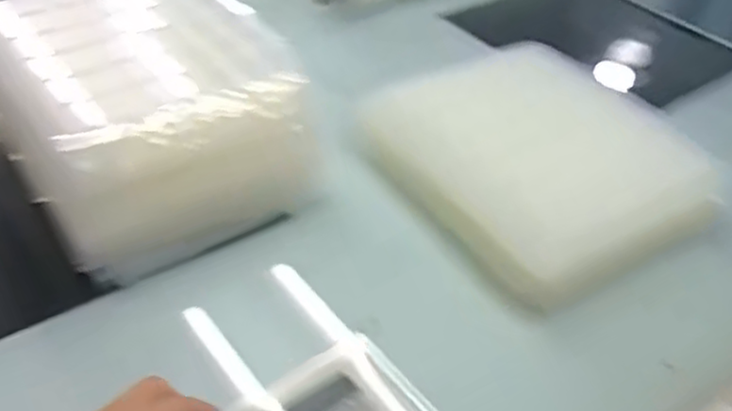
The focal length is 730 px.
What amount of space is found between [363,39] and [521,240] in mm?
439

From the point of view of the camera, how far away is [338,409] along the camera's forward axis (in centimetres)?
49.3

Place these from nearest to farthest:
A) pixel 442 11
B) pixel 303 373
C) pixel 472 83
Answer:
pixel 303 373
pixel 472 83
pixel 442 11

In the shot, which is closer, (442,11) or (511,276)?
(511,276)

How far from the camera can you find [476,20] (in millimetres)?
1149

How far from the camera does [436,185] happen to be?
792 millimetres

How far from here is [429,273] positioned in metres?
0.831

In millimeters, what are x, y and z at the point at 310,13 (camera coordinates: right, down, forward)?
(-79, -268, 1026)

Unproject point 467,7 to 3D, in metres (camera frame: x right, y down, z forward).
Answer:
(0.153, -0.303, 1.136)

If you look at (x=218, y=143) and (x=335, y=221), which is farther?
(x=335, y=221)

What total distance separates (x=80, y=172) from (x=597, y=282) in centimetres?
53.5

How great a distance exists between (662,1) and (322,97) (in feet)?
6.037

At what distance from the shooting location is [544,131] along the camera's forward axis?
78.2cm

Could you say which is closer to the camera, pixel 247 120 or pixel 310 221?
pixel 247 120

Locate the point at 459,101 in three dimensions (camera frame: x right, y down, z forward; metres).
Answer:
(0.095, -0.106, 0.755)

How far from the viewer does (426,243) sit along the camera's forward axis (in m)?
0.822

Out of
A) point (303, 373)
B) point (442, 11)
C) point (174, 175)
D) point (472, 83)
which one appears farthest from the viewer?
point (442, 11)

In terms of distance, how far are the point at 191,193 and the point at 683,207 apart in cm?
48.0

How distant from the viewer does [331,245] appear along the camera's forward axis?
0.820m

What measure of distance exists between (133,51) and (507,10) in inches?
25.94

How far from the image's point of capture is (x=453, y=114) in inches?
29.97

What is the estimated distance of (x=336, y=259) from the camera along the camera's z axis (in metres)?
0.828

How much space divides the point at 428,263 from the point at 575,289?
0.528ft
